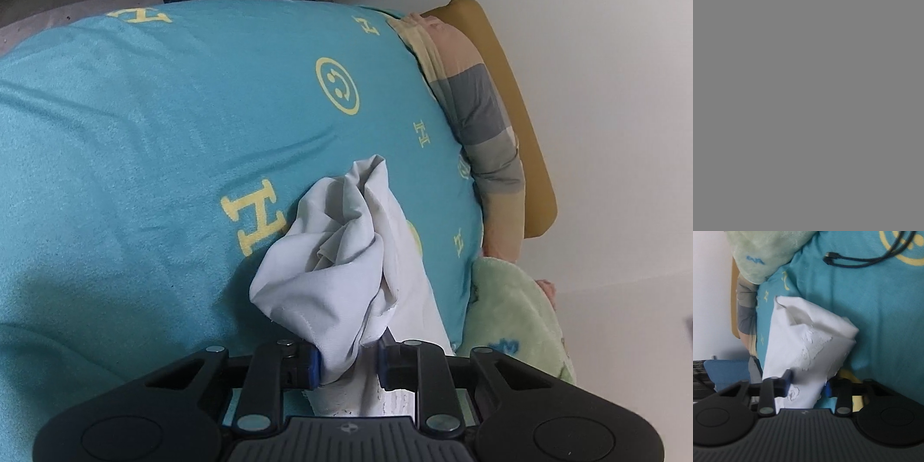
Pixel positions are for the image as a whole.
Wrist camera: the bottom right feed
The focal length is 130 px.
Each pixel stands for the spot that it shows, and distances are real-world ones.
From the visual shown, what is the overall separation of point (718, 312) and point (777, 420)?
1.22 metres

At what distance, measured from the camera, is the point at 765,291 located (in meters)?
0.45

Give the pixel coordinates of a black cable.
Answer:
(856,261)

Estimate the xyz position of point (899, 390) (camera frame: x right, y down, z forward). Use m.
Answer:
(0.076, 0.037, 0.086)

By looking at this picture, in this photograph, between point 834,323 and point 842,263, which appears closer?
point 834,323

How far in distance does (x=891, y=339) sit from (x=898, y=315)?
0.070ft

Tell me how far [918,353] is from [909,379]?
0.068 feet

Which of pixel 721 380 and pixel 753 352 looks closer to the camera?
pixel 753 352

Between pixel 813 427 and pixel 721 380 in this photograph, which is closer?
pixel 813 427

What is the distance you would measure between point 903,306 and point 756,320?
71.6cm

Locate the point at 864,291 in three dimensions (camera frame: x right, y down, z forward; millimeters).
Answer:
(59, -57, 121)

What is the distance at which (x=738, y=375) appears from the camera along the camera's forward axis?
116.0 cm

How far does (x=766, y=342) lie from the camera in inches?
18.54

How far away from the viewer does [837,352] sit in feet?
0.36

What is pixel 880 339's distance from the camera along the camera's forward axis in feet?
0.34

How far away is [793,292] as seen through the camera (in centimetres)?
24.1

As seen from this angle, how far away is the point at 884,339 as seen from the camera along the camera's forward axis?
0.333 ft

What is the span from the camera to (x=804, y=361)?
118 mm
